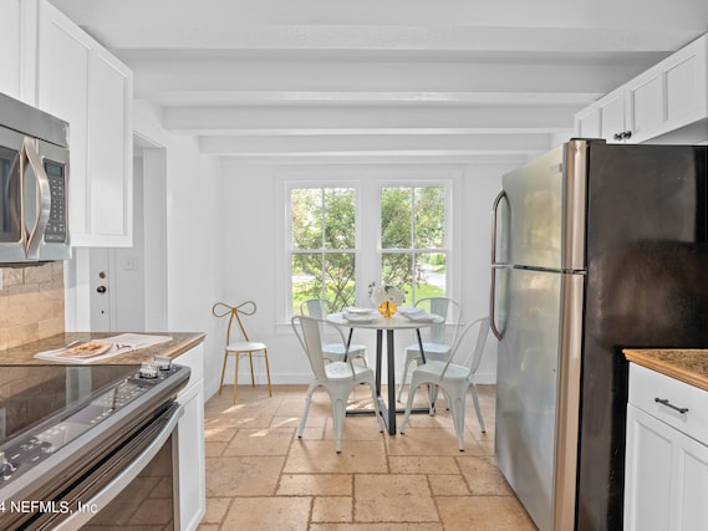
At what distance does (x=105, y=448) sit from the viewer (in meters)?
1.06

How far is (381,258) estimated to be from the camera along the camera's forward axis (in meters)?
4.74

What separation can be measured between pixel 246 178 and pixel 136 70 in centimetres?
213

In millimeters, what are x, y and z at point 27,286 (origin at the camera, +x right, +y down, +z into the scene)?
(-1351, 88, 1903)

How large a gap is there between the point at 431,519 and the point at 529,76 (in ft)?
8.09

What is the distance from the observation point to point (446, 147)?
385cm

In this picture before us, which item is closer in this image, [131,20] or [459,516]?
[131,20]

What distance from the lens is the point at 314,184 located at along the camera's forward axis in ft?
15.5

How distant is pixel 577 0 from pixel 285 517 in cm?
275

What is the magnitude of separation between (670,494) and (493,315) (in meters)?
1.20

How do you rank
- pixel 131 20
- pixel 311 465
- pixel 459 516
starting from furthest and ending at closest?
pixel 311 465 → pixel 459 516 → pixel 131 20

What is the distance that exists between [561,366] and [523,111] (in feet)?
6.92

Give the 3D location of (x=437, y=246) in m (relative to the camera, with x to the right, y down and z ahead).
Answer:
(0.88, -0.20, 4.78)

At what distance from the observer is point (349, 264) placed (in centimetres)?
477

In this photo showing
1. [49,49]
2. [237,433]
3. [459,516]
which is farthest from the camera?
[237,433]

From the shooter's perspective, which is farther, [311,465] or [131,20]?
[311,465]

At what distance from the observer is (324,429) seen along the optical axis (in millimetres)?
3434

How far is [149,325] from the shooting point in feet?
10.7

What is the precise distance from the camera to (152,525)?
138 centimetres

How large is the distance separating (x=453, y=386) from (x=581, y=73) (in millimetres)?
2131

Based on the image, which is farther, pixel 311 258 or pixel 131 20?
pixel 311 258

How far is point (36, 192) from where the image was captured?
1.41 meters

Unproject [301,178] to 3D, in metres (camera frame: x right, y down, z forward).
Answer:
(-0.54, -0.89, 4.69)
